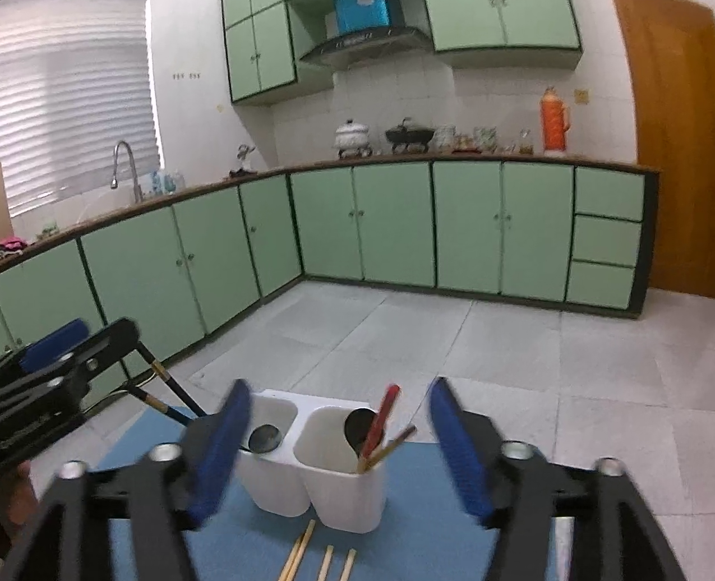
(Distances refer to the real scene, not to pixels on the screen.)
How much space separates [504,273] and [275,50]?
201.3 cm

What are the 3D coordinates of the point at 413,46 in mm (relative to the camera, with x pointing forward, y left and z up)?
(1701, -359, 1491)

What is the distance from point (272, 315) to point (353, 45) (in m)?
1.654

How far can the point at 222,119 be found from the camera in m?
2.156

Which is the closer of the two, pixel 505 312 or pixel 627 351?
pixel 627 351

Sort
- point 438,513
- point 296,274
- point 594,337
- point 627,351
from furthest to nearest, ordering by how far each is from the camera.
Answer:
point 296,274 → point 594,337 → point 627,351 → point 438,513

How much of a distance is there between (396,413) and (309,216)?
1434mm

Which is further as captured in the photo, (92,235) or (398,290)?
(398,290)

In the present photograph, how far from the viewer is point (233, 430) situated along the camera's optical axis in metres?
0.098

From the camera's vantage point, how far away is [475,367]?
4.261 ft

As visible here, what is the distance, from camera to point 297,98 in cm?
242.7

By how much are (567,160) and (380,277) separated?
126.6 centimetres

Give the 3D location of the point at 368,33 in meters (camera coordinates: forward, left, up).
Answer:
(1.541, -0.080, 1.444)

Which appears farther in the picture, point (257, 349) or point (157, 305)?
point (257, 349)

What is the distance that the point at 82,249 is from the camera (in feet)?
3.428

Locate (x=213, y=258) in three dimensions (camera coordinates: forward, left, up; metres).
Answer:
(1.657, 0.735, 0.165)

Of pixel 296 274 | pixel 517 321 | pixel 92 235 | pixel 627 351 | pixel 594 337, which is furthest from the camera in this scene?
pixel 296 274

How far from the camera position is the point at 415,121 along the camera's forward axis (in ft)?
6.866

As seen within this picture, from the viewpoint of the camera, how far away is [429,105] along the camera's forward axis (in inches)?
78.80

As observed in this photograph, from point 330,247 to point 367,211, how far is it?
0.370m

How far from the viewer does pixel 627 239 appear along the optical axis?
4.178 ft

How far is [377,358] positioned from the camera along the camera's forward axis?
1.450 meters

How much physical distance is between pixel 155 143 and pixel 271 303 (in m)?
1.286
